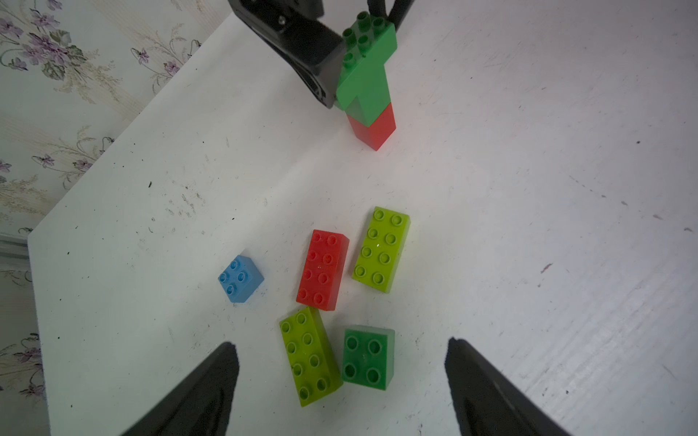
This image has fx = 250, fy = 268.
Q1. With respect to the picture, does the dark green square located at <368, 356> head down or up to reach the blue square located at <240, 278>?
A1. Up

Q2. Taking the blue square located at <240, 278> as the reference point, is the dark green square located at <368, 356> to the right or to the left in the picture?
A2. Right

